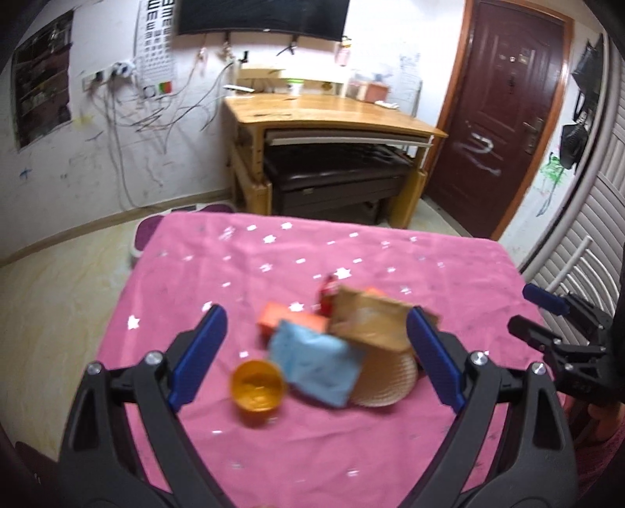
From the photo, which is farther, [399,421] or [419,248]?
[419,248]

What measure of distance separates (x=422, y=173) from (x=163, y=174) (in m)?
1.626

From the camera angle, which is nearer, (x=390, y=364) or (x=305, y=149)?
(x=390, y=364)

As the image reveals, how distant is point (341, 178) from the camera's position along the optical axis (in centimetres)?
111.7

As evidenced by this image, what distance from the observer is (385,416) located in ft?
0.518

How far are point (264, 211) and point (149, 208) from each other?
3.172ft

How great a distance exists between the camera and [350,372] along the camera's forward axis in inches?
6.30

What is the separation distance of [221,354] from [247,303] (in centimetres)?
5.9

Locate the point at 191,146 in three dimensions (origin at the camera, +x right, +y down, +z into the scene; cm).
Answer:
(-75.7, -60.7, 122.6)

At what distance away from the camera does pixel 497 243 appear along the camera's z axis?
1.204ft

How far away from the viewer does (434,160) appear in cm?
180.1

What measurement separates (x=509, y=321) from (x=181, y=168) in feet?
5.322

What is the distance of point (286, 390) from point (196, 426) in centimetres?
8.2

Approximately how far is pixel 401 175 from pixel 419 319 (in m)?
1.401

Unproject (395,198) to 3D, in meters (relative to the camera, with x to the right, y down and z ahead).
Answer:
(0.535, -0.322, 1.534)

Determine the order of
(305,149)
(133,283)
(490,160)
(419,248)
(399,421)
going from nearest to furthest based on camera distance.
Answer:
(399,421)
(133,283)
(419,248)
(305,149)
(490,160)

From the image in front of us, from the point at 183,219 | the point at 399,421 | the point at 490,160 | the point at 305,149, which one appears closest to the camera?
the point at 399,421

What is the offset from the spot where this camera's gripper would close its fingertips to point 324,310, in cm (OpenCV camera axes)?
(0.8, 2.2, 7.8)

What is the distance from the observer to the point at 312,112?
0.899m

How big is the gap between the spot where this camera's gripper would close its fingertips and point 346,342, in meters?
0.056

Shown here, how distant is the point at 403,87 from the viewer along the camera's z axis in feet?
5.129

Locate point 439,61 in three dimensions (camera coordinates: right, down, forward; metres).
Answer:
(1.003, -1.508, 1.321)

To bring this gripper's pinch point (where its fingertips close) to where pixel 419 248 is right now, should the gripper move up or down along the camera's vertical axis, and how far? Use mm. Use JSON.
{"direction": "up", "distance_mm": 32}

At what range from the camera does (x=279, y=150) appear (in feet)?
3.814

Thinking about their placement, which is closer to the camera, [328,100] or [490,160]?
[328,100]

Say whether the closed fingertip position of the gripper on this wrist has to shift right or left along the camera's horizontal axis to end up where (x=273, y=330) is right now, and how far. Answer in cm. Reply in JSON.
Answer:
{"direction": "left", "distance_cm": 3.5}

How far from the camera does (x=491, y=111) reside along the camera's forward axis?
46.86 inches
